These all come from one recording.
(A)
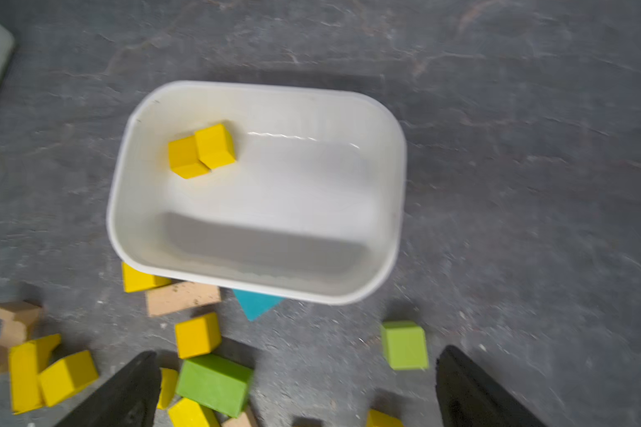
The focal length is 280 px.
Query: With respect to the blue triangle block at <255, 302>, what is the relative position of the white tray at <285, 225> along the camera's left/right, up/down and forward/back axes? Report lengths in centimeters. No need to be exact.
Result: 3 cm to the right, then 7 cm up, then 1 cm forward
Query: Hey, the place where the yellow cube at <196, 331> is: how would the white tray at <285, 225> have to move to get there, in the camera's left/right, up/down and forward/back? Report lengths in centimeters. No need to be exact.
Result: 8 cm to the left, then 9 cm down, then 4 cm back
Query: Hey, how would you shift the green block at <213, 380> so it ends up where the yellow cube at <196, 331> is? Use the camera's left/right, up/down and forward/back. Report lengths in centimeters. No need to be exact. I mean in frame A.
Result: 2 cm to the left, then 4 cm up, then 1 cm forward
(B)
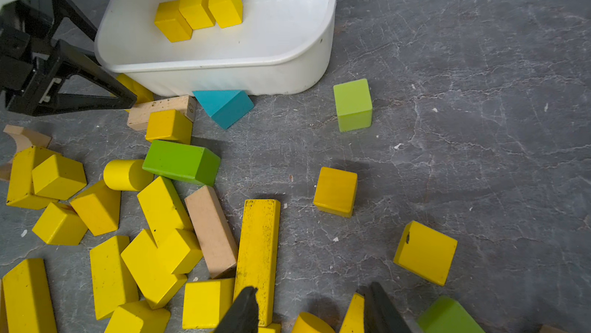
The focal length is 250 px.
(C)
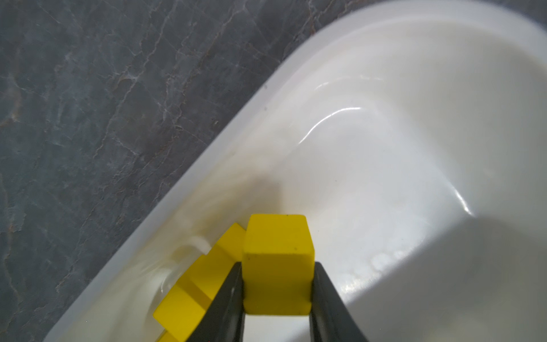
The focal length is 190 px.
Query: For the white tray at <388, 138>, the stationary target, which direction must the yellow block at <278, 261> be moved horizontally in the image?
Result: right
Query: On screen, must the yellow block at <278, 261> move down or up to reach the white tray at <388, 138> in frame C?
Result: up
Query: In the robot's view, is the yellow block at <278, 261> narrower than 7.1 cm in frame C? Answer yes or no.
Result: yes
